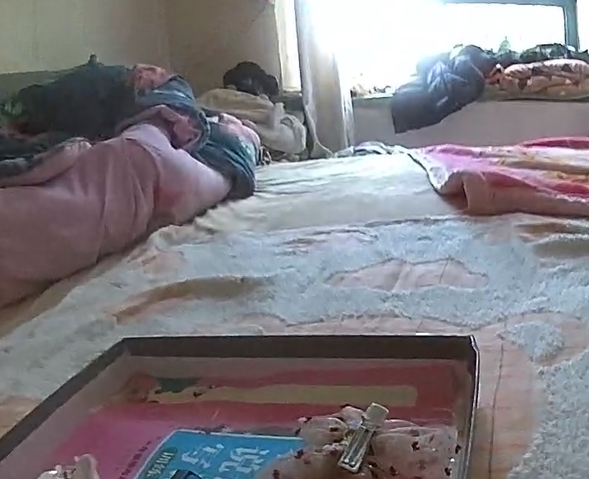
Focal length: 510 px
**Question:** How far does the camera sit from pixel (x=148, y=232)? No need to be exact.
**Answer:** approx. 100 cm

**Question:** Estimate the camera's range to pixel (x=75, y=327). No need to be exact.
**Answer:** approx. 59 cm

**Question:** is pixel (x=393, y=260) nearer to camera compared to pixel (x=390, y=26)
**Answer:** yep

**Question:** farther from camera: pixel (x=324, y=363) than pixel (x=373, y=182)?
**Answer:** nope

**Question:** What distance separates pixel (x=407, y=96) from the camera? No need to be exact.
**Answer:** approx. 276 cm

